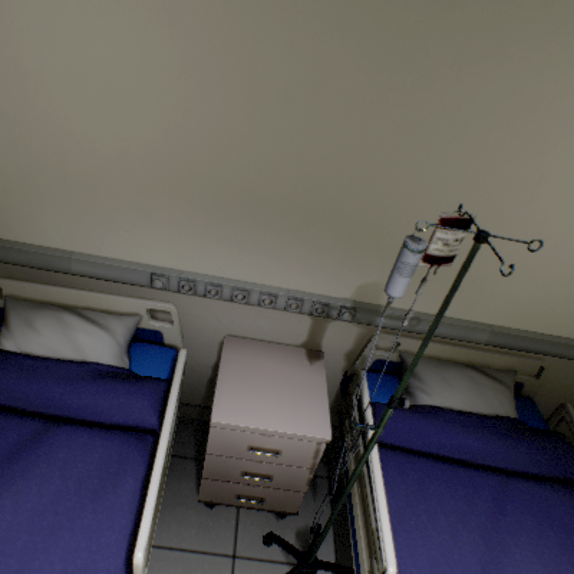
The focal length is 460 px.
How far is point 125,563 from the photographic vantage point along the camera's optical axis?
1375mm

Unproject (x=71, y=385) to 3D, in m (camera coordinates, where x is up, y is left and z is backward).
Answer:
(-0.40, 0.87, -1.77)

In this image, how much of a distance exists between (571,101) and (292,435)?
1614 millimetres

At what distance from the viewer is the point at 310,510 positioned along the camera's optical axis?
2.34 meters

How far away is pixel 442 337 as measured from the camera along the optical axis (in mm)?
2294

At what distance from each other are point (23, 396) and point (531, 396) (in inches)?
98.2

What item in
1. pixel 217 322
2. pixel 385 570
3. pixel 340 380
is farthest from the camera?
pixel 340 380

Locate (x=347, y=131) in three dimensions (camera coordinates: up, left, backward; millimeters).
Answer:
(576, -223, -1804)

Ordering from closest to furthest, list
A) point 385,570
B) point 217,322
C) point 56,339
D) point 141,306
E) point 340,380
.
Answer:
point 385,570 → point 56,339 → point 141,306 → point 217,322 → point 340,380

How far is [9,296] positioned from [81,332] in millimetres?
424

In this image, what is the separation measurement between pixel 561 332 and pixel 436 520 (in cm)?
119

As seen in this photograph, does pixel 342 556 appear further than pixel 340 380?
No

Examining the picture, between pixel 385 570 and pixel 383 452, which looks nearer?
pixel 385 570

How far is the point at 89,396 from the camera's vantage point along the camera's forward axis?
1759 mm

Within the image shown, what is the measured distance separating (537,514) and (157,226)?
198 centimetres

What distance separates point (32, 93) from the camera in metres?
1.71

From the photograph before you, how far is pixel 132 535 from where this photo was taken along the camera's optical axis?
145cm

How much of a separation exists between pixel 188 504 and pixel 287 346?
0.94 meters

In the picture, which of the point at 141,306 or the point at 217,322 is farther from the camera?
the point at 217,322

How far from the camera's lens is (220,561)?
2.01 m

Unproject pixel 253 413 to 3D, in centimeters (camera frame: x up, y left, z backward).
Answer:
(-54, 15, -190)

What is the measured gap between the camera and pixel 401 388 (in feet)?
4.48

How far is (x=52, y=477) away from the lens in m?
1.52
